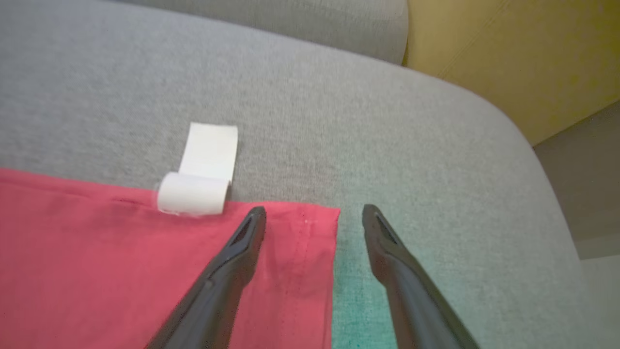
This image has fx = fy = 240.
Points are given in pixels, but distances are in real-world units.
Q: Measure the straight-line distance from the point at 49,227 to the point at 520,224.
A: Around 274 millimeters
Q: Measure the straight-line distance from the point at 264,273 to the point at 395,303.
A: Around 57 millimeters
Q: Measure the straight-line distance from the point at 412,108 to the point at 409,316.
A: Around 177 millimeters
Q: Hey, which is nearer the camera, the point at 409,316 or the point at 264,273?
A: The point at 409,316
